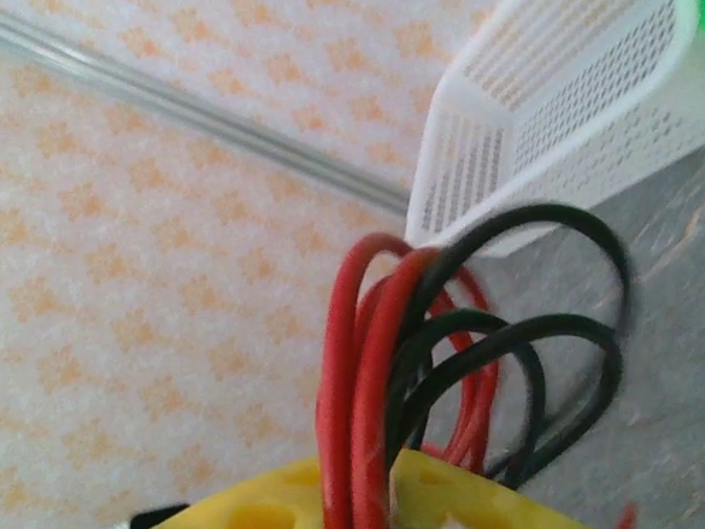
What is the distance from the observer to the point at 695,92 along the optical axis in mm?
333

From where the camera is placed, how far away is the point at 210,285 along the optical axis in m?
0.77

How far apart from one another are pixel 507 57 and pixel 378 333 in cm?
62.2

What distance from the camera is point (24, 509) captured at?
613 mm

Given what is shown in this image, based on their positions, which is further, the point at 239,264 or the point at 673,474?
the point at 239,264

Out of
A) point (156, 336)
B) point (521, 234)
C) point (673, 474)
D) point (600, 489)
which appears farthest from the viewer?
point (156, 336)

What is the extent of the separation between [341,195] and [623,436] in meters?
0.61

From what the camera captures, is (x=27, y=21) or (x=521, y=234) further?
(x=27, y=21)

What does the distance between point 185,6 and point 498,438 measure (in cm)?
60.8

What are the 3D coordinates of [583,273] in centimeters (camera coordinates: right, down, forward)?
(19.9, 0.7, 46.9)

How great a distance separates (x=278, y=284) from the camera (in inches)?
32.03

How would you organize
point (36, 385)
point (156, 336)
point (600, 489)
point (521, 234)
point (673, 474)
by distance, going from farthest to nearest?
1. point (156, 336)
2. point (36, 385)
3. point (521, 234)
4. point (600, 489)
5. point (673, 474)

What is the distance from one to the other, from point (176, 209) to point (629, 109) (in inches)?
24.51

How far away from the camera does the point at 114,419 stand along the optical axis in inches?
26.58

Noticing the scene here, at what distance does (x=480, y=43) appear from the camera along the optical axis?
0.61m

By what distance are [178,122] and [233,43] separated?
0.561 feet

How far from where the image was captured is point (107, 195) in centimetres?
76.0

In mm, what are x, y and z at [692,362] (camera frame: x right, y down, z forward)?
(217, 62, 342)

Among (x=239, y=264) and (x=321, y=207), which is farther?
(x=321, y=207)

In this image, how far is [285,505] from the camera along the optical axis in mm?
72

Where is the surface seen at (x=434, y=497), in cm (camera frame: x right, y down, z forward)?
(1.1, 3.1, 7.3)

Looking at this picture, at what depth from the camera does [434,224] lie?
60.0cm

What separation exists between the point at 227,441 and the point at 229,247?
26.7 centimetres
